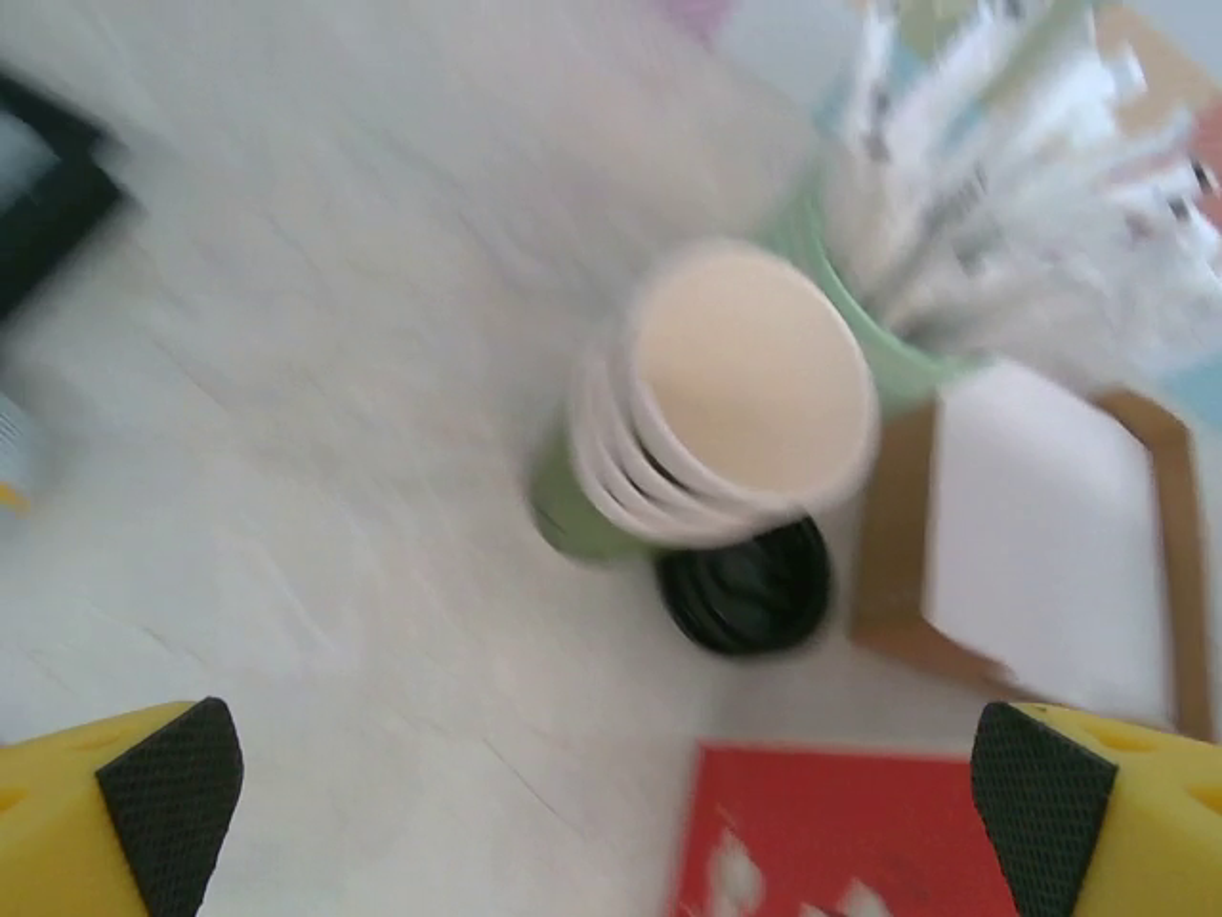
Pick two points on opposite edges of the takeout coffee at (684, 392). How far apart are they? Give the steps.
Real span ≈ 8.6 cm
Edge pixels: (644, 282), (738, 539)
Span in pixels = √((738 − 644)² + (539 − 282)²) = 274 px
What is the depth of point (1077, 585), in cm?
42.1
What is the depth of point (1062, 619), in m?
0.41
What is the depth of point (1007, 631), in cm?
38.9
